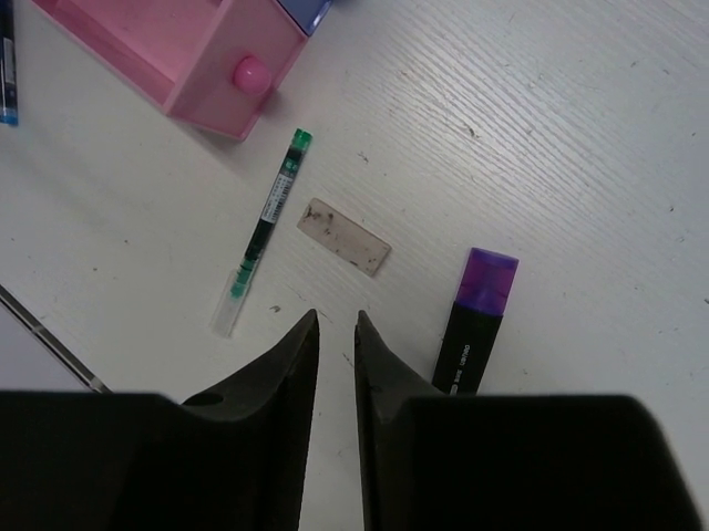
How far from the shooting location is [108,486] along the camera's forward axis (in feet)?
0.10

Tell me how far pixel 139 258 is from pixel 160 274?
0.02 metres

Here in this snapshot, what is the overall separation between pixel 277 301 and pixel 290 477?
199 mm

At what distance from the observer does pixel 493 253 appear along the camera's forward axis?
0.780 feet

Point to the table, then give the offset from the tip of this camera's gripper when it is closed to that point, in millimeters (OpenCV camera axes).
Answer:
(337, 321), offset (-5, 14, 121)

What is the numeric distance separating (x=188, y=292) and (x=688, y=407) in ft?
0.99

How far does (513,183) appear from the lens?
23.7cm

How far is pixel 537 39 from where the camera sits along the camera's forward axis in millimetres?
226

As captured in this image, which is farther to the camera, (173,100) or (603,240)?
(603,240)

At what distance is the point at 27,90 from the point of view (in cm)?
30.8

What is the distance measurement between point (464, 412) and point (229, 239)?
0.875ft

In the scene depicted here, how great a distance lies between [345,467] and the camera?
28.1cm

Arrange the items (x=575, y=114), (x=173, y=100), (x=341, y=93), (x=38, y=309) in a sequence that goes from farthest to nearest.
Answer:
(x=38, y=309) → (x=341, y=93) → (x=575, y=114) → (x=173, y=100)

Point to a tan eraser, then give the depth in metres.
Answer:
(345,237), 0.253 metres

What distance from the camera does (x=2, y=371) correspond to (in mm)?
339

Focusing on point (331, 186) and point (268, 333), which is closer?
point (331, 186)

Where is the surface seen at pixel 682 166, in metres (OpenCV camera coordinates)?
(0.165, -0.053, 0.216)

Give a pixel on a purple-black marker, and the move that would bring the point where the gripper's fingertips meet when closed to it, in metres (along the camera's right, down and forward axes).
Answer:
[476,321], offset (0.073, 0.010, 0.087)

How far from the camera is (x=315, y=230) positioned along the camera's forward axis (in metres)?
0.26

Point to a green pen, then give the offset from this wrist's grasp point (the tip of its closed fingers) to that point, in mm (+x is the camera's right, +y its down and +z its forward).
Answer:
[266, 229], offset (-48, -43, 118)

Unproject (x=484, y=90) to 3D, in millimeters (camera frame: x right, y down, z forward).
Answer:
(71, -99, 235)
